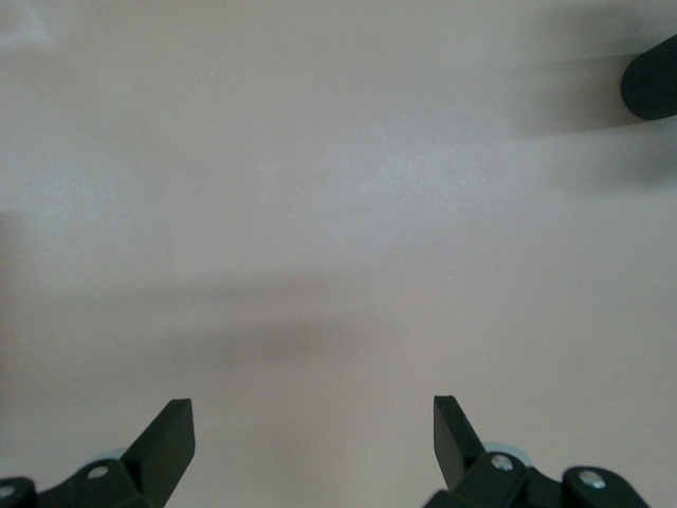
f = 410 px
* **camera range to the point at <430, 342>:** 0.621 m.
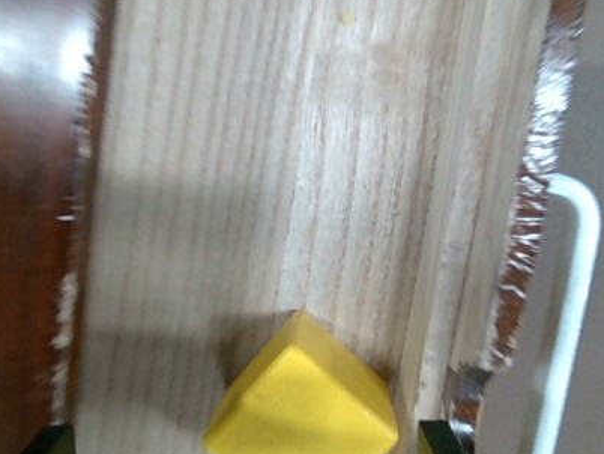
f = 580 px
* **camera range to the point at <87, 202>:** 0.157 m.
